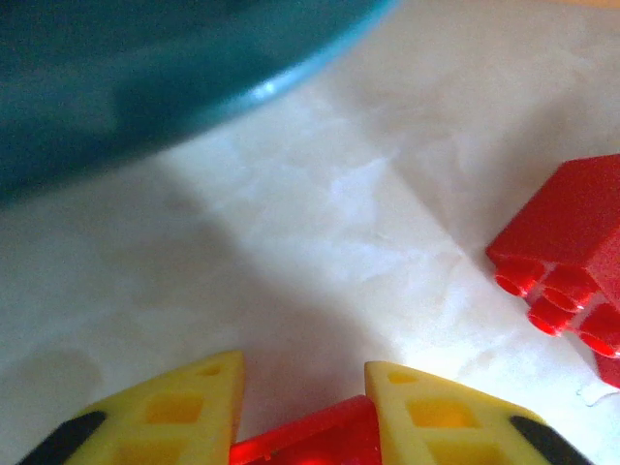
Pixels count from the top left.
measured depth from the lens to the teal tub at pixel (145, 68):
83 mm.
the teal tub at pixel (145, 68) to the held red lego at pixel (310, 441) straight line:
87 mm.
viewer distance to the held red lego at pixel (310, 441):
78 mm.
